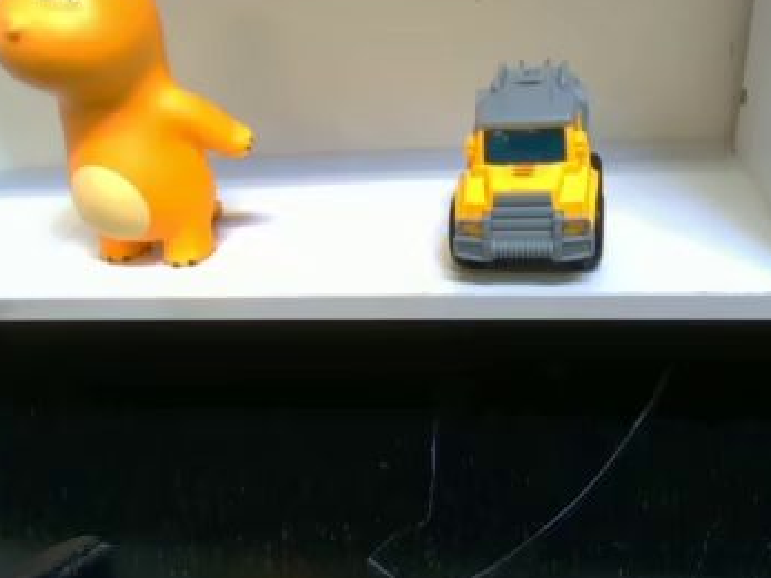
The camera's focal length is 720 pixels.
Q1. If image x increased to the left instead, would the x of the orange plush toy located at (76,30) minus the x of the toy truck be negative or positive?
1. negative 2. positive
A1. 2. positive

Q2. If the photo were cut vertically halfway between the toy truck and the orange plush toy, would the orange plush toy be on the right or left piece?
1. right 2. left
A2. 2. left

